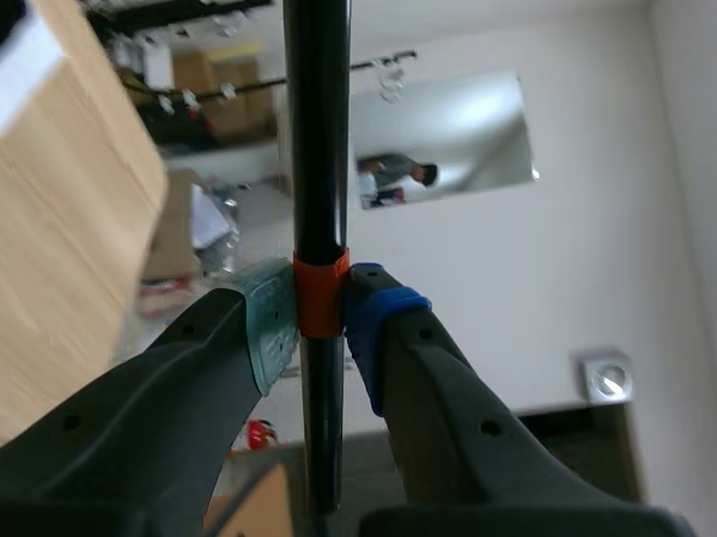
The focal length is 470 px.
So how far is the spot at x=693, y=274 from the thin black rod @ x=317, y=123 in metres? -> I get 2.95 m.
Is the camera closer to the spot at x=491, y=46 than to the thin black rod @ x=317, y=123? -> no
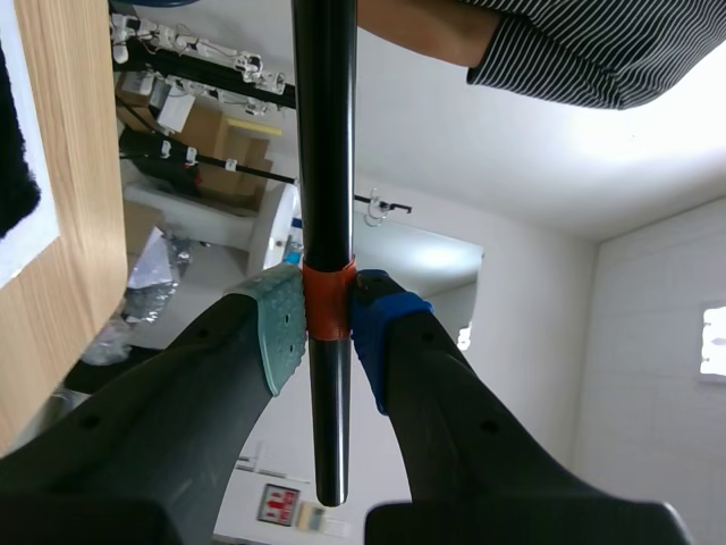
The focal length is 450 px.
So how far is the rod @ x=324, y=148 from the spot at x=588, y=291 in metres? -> I get 2.96 m.
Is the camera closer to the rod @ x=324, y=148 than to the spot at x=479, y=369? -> yes
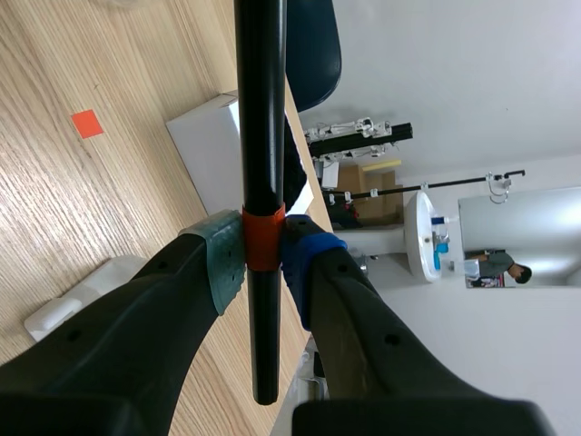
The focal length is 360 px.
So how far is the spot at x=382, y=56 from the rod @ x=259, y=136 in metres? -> I get 1.65 m.
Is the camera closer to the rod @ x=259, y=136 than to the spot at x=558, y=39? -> yes
